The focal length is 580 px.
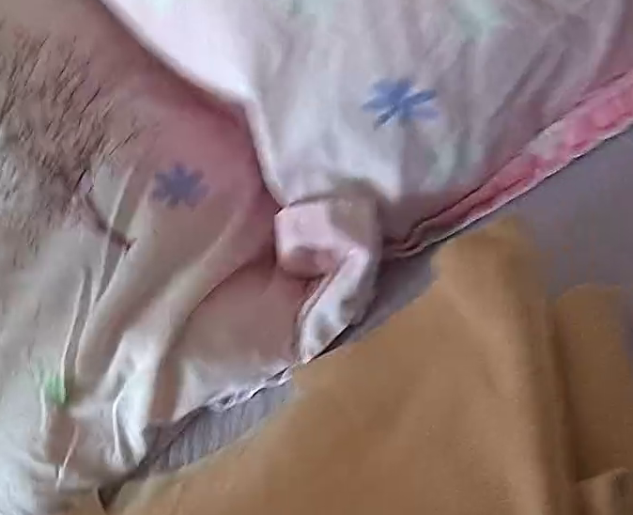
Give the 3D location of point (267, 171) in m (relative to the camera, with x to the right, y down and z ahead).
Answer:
(-0.025, -0.046, 0.304)

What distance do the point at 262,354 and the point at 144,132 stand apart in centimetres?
13.9

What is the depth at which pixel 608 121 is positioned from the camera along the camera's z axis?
236 mm

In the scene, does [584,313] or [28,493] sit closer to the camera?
[584,313]

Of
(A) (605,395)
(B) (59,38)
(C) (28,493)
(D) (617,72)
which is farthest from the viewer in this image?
(C) (28,493)

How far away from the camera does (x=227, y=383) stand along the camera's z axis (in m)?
0.33

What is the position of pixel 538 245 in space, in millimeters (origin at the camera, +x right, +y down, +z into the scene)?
(90, -7, 224)

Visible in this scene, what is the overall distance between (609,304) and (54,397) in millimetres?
320

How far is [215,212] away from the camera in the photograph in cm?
31.5

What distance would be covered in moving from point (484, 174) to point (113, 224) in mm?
197

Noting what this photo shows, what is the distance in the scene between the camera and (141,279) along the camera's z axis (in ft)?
1.03

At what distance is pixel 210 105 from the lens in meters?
0.32

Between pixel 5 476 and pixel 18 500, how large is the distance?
3.2cm

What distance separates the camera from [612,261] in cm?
19.0

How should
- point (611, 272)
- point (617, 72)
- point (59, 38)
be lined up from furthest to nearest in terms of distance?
point (59, 38) → point (617, 72) → point (611, 272)

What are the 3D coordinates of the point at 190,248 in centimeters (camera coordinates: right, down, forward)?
(-6.8, -0.6, 31.3)

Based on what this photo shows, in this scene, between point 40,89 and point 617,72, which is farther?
point 40,89

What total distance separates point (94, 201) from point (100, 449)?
0.591 feet

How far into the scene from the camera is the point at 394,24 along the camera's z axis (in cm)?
22.2

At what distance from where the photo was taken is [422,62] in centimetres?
23.1

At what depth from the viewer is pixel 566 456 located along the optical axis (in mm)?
145

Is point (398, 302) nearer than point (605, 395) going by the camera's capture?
No

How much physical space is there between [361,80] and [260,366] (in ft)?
0.55
